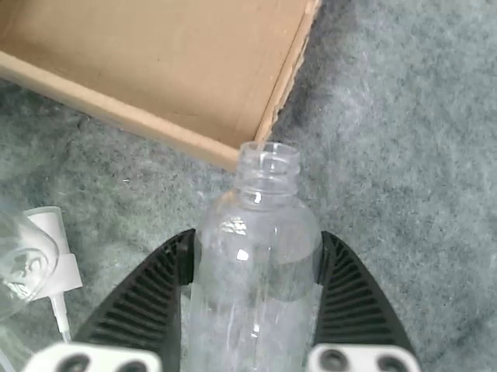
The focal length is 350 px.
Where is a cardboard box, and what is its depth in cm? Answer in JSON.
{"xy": [155, 63], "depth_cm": 18.4}
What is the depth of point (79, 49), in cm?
18.3
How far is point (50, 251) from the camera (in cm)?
14.6
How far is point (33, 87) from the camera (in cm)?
16.2
